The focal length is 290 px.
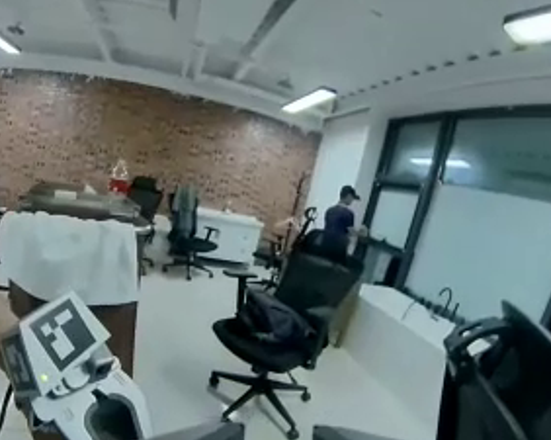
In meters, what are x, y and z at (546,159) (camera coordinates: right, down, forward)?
(2.200, -0.609, 1.946)

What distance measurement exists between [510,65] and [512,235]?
4.623 ft

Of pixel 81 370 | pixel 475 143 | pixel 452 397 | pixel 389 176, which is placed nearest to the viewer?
pixel 81 370

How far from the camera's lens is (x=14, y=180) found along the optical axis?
3.591 metres

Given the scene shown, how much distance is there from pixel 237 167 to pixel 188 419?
3.856m

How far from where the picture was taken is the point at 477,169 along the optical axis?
8.498ft

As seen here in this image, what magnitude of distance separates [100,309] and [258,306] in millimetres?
794

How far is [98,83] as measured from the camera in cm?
388.9

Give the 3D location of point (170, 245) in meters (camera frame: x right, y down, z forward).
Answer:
(-1.397, 0.309, 3.825)

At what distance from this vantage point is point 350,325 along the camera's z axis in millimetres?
2562

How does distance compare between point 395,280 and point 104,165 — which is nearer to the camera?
point 395,280

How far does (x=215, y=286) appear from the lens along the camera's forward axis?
3.548 meters

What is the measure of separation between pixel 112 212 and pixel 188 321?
1780mm

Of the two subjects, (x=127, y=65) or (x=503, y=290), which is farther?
(x=127, y=65)

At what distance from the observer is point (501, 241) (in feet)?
7.156

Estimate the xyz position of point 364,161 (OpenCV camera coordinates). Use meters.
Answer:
(1.169, -0.801, 3.881)

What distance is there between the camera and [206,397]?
153.6cm

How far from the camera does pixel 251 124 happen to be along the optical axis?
4687 mm

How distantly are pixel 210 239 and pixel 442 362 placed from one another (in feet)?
10.891

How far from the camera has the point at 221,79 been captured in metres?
4.047

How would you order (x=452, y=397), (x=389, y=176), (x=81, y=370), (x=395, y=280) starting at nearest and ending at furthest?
1. (x=81, y=370)
2. (x=452, y=397)
3. (x=395, y=280)
4. (x=389, y=176)

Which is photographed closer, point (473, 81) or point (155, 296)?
point (473, 81)

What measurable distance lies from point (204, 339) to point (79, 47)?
428.5 centimetres
